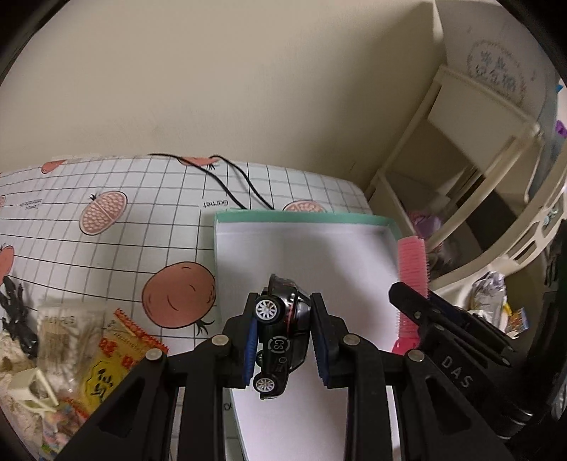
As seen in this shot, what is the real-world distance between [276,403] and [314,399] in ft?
0.119

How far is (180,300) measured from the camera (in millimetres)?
172

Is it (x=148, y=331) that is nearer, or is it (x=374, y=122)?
(x=148, y=331)

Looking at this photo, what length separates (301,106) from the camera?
31.0 cm

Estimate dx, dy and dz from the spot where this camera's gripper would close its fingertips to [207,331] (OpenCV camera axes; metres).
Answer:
(-0.064, 0.039, 0.035)

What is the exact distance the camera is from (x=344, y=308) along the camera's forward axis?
0.216 m

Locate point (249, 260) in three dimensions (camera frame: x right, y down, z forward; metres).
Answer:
(-0.034, 0.018, 0.218)

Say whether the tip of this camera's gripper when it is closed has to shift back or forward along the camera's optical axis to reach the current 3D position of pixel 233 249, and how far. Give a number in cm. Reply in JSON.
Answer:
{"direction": "forward", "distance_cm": 8.7}

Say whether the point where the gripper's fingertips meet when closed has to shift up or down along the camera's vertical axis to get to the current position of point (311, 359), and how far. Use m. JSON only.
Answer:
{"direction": "down", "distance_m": 0.072}

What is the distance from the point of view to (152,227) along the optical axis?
0.201 meters

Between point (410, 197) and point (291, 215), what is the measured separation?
1.126 ft

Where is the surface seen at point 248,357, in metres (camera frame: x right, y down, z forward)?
(-0.013, 0.044, 0.075)

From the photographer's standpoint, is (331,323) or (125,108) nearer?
(331,323)

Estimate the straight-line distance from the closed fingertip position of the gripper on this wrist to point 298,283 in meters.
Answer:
0.087

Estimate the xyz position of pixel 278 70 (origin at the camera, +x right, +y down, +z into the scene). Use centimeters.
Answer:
(-0.7, -25.5, 24.6)

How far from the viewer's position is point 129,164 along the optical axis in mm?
238

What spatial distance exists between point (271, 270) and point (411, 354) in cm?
16.8

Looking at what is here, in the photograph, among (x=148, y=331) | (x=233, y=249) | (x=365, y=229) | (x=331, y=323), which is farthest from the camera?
(x=365, y=229)

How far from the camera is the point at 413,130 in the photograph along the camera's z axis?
35.3cm

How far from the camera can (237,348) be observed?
7.6 centimetres

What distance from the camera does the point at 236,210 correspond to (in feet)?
0.704

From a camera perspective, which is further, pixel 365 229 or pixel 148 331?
pixel 365 229

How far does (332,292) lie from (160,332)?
17.3 cm

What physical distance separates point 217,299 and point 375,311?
171 mm

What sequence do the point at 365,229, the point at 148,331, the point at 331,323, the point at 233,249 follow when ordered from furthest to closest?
the point at 365,229, the point at 233,249, the point at 148,331, the point at 331,323

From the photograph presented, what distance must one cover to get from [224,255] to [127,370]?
0.142 meters

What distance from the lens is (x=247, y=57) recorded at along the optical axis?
22.1cm
